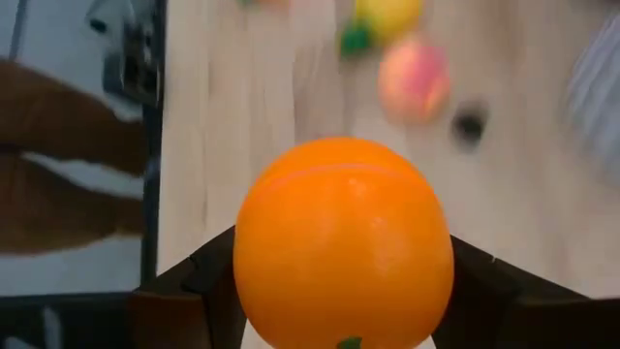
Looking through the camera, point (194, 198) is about thirty centimetres away.
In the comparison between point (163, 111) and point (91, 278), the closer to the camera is point (163, 111).
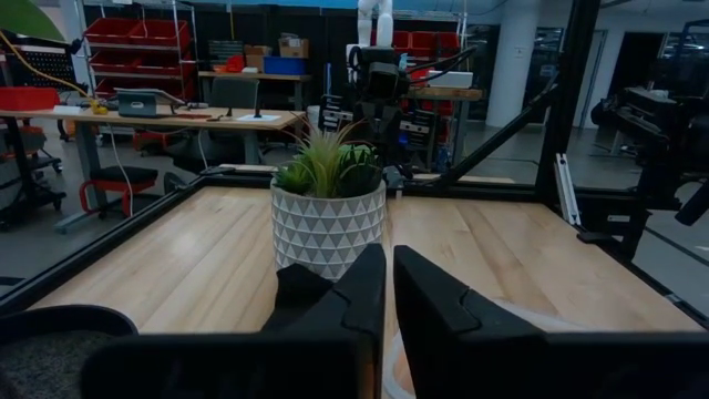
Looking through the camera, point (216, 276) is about forty-six centimetres away.
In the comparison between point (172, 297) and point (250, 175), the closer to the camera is point (172, 297).
